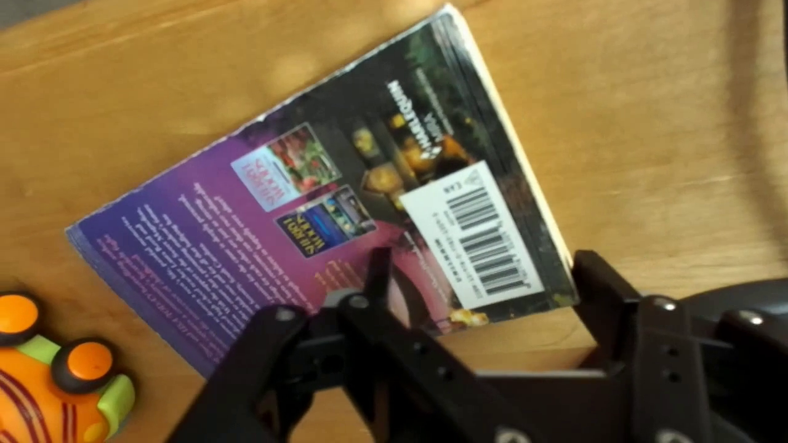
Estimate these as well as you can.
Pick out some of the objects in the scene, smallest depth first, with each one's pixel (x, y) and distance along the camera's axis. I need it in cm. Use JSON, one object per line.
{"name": "black round object", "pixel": [7, 339], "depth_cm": 22.4}
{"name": "orange toy car", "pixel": [50, 392], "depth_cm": 23.0}
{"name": "black round object", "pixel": [63, 378], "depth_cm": 23.3}

